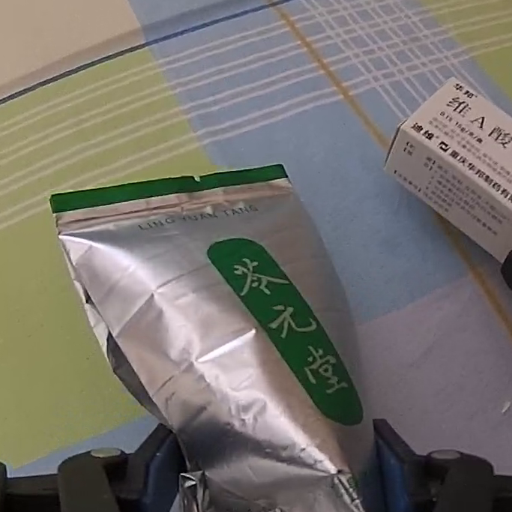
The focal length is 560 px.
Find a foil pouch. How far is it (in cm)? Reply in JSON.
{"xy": [229, 333], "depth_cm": 12.7}
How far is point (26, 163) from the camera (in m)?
0.22
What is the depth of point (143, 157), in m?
0.23
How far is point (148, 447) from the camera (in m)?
0.12
